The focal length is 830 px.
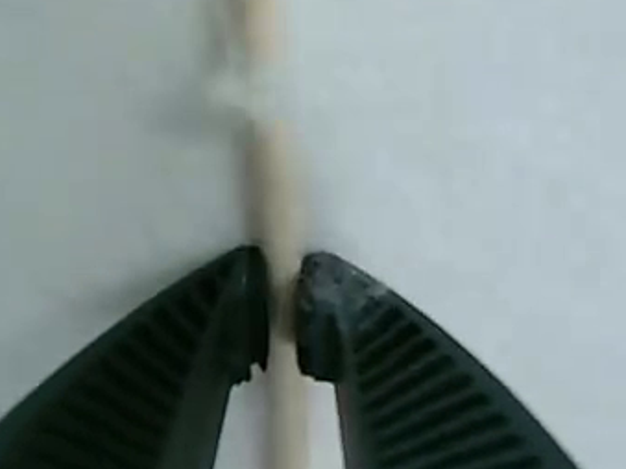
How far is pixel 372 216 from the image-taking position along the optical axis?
13.5 cm

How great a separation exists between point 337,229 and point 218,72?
3.2 centimetres

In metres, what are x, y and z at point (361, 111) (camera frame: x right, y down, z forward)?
(0.008, -0.019, 0.130)

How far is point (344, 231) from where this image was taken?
136mm

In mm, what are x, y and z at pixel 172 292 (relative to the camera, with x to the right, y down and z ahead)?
(-20, 8, 120)

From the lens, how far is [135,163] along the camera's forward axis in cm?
12.6

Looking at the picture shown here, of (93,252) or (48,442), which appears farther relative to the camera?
(93,252)

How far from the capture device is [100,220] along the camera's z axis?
0.127m

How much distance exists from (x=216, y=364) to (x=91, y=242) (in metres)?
0.030

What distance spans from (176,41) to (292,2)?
19 millimetres

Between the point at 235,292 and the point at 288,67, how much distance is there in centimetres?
3.5

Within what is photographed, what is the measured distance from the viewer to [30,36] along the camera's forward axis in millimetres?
119

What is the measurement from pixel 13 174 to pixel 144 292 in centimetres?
2.7

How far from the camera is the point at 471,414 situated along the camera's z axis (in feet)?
0.324

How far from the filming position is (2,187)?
12.4 cm

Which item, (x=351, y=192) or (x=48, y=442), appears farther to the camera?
(x=351, y=192)

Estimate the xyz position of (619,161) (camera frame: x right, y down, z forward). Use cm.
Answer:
(5.1, -1.2, 13.8)

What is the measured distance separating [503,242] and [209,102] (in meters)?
0.054

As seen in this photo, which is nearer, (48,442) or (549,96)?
(48,442)

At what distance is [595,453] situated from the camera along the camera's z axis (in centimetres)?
15.7

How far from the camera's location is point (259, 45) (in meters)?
0.126
